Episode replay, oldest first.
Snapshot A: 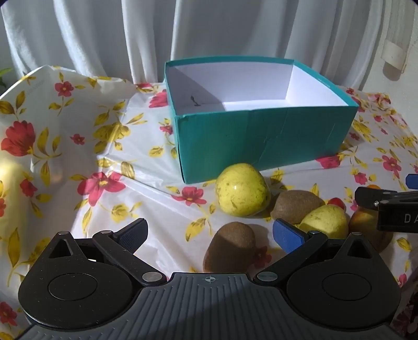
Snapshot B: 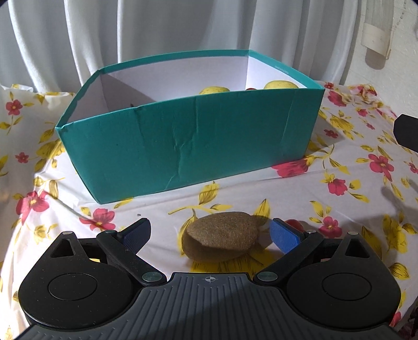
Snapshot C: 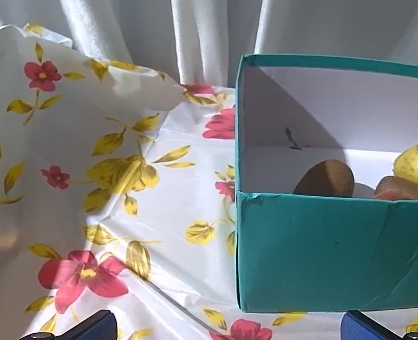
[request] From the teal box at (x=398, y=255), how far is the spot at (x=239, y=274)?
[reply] They're about 0.097 metres apart.
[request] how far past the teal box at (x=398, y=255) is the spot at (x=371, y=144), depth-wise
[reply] Approximately 0.191 metres.
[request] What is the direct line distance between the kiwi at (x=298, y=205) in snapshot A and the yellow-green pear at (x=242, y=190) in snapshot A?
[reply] It's about 0.072 metres.
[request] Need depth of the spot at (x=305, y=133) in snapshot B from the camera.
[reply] It's roughly 0.224 metres from the lens.
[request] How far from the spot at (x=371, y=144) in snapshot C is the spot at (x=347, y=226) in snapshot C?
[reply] 0.237 metres
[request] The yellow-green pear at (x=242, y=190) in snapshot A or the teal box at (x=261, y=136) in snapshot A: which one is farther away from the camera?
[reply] Probably the teal box.
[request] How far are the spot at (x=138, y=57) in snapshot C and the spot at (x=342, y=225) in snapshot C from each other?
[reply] Straight line: 0.430 metres.
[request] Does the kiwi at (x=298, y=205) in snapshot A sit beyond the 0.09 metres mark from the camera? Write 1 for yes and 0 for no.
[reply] 1
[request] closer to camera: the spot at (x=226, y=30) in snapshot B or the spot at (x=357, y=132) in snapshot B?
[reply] Looks like the spot at (x=357, y=132) in snapshot B.
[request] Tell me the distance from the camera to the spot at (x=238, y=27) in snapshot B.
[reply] Roughly 0.391 metres from the viewpoint.
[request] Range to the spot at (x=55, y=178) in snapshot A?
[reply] 0.255 metres.
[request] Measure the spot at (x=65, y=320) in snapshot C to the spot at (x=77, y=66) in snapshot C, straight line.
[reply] Estimated: 0.284 metres.
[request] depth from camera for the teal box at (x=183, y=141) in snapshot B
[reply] Roughly 0.177 metres from the viewpoint.
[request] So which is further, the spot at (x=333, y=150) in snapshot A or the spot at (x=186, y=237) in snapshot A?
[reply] The spot at (x=333, y=150) in snapshot A, it's more distant.
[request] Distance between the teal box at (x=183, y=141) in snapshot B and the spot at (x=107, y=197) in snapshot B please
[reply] The distance is about 0.109 metres.
